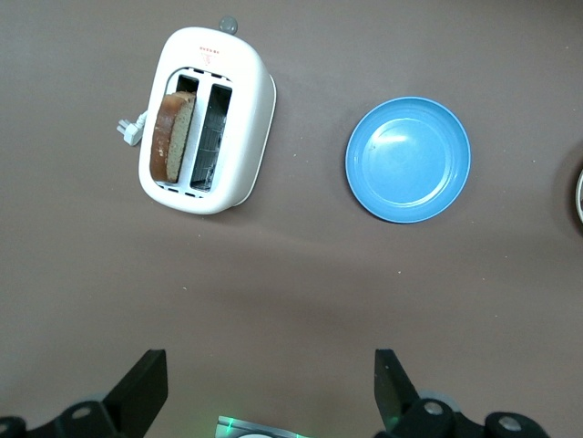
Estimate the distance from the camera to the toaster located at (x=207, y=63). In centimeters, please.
41.1 centimetres.
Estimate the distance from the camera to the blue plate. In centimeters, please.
57.0 centimetres.
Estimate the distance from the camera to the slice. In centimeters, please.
38.0 centimetres.
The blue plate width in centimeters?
19.6 centimetres.
